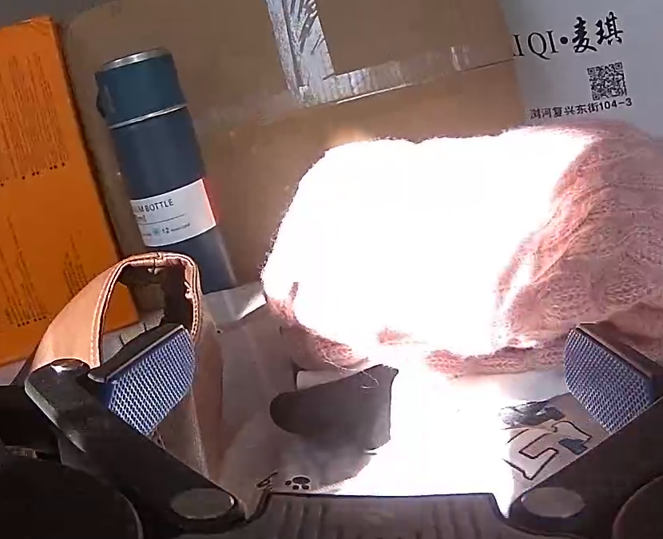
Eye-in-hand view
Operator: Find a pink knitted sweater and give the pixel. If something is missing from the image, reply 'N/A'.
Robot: (555, 231)
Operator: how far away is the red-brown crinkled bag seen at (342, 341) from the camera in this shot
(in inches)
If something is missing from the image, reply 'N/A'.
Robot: N/A
